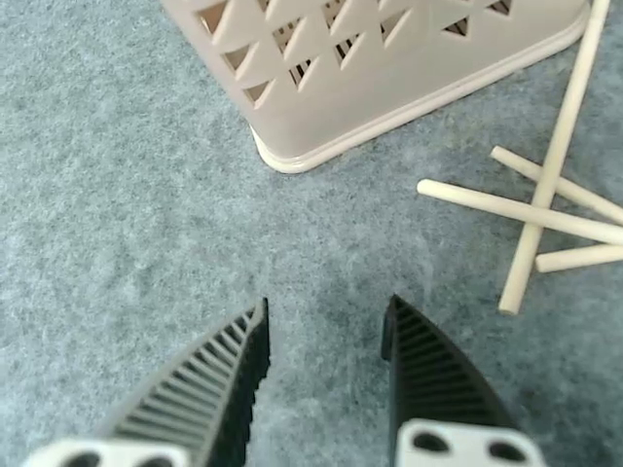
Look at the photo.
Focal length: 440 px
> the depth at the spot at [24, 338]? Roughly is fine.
~19 cm
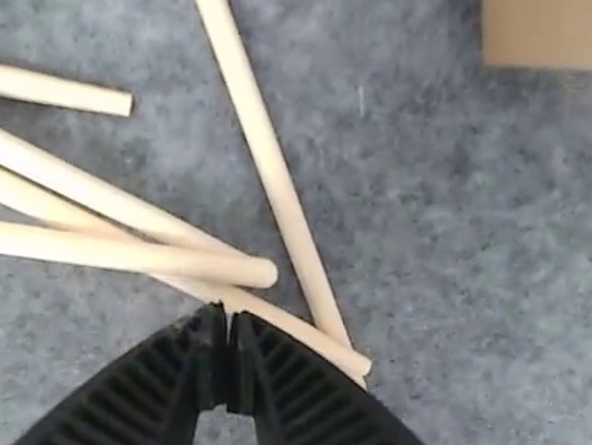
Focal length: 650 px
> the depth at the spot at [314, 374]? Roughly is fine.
~11 cm
